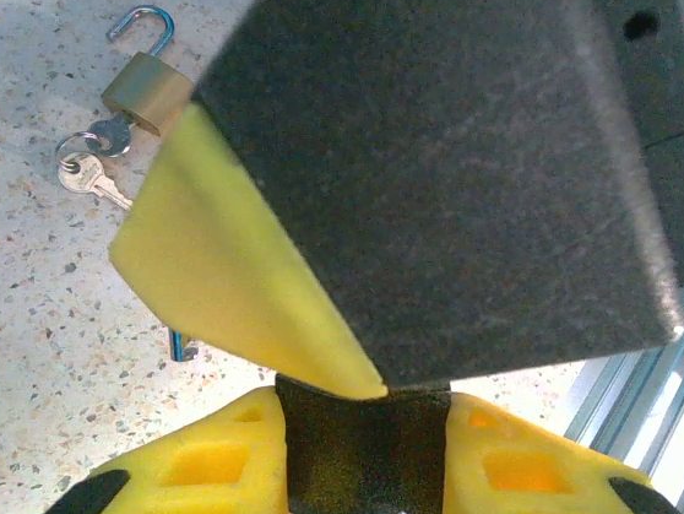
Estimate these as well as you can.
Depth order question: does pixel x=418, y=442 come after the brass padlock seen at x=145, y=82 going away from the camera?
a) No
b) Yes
a
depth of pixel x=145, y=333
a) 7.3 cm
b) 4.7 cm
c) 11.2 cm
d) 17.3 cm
d
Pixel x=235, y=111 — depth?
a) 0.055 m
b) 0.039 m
b
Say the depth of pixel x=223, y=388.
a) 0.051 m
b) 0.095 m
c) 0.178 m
c
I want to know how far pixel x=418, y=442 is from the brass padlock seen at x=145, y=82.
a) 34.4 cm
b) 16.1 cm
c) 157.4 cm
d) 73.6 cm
b
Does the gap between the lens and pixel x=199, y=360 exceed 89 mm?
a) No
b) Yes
b
